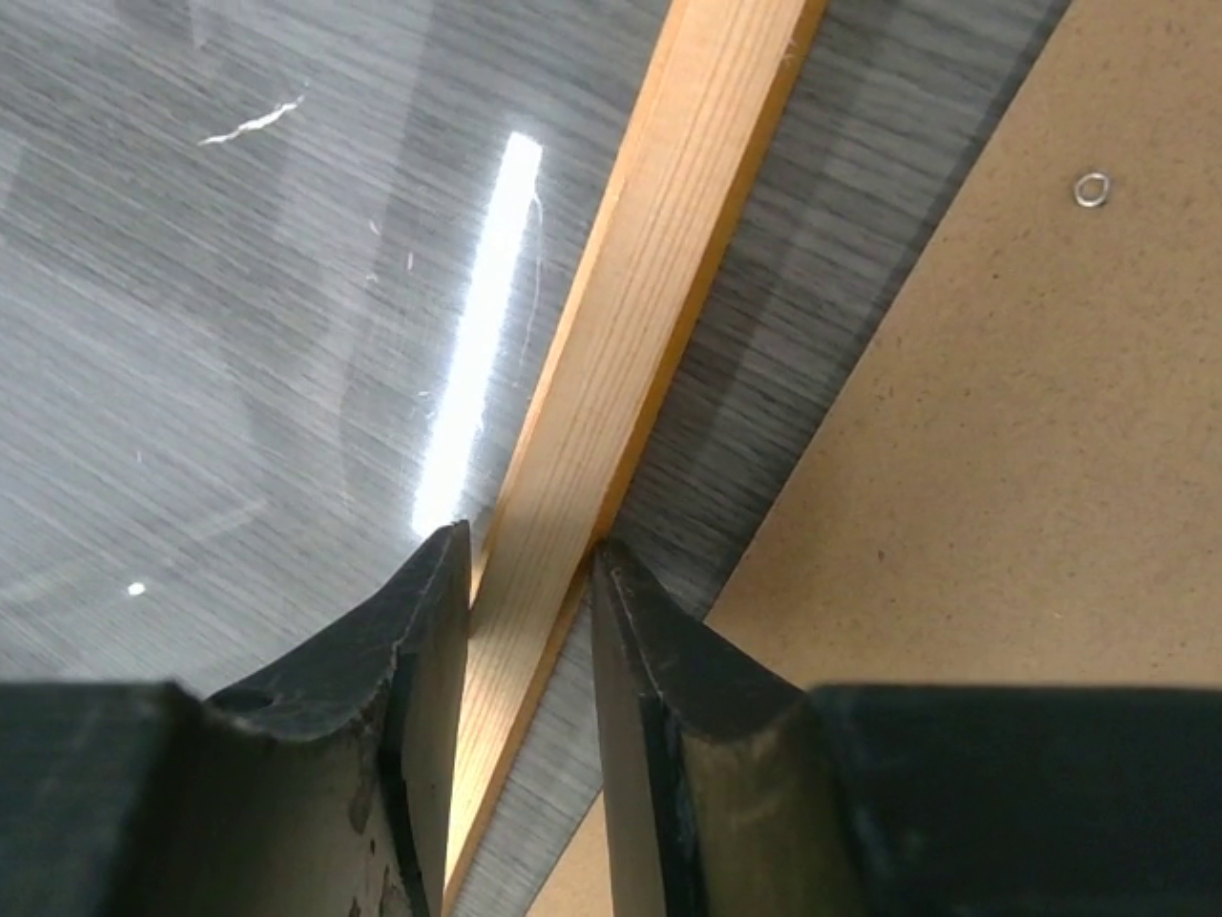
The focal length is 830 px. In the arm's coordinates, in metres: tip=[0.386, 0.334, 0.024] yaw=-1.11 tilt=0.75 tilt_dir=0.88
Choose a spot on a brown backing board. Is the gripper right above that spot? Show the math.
Brown backing board: pixel (1062, 516)
Where the gripper would land: (530, 554)
Offset right in the picture: about 0.084 m
Offset up in the picture: about 0.014 m
Picture right, in the arm's axes = (cos(yaw), sin(yaw)) = (cos(-1.11), sin(-1.11)) = (0.445, -0.896)
Picture up, in the arm's axes = (-sin(yaw), cos(yaw)) = (0.896, 0.445)
Move = offset right * picture right + offset up * picture up = 0.084 * (0.445, -0.896) + 0.014 * (0.896, 0.445) = (0.050, -0.069) m
Goal = tip + move = (0.386, 0.334) + (0.050, -0.069) = (0.436, 0.265) m
Distance to move = sqrt(0.050^2 + (-0.069)^2) = 0.085 m
Lined up (within 0.02 m)? 0.085 >= 0.02, so no
